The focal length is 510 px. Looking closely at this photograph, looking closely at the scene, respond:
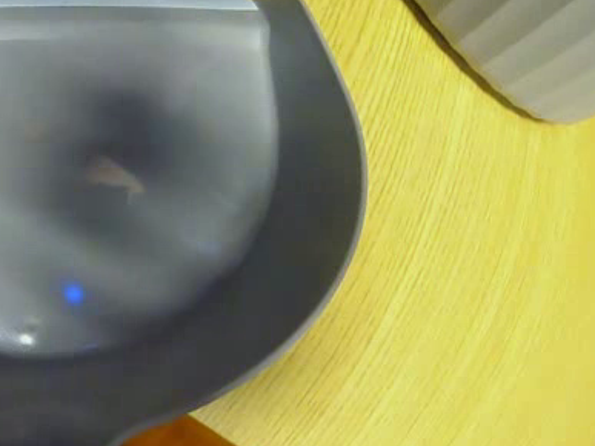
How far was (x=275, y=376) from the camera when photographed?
177 millimetres

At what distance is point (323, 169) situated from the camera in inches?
6.41

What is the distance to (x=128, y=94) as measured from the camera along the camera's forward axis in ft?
0.511

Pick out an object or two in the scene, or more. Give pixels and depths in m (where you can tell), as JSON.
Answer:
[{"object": "yellow desktop", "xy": [517, 294]}, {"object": "grey dustpan", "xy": [25, 171], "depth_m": 0.138}]

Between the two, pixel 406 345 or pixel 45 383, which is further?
pixel 406 345

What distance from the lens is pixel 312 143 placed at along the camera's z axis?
0.551 feet

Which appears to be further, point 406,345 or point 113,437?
point 406,345

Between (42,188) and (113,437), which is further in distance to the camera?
(42,188)

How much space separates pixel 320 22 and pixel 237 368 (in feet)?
0.573

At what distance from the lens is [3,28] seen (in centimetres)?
13.3

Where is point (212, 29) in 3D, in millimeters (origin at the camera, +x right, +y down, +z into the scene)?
(-27, -81, 171)

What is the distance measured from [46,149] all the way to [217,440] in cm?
11.4

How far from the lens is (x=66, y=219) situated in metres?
0.143

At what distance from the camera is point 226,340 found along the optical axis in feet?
0.458

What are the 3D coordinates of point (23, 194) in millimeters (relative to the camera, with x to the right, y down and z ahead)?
(-86, -10, 137)

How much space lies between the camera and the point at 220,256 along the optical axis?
0.538ft

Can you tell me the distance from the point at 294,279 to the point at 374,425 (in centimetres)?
9.7

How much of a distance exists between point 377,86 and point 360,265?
0.091 m
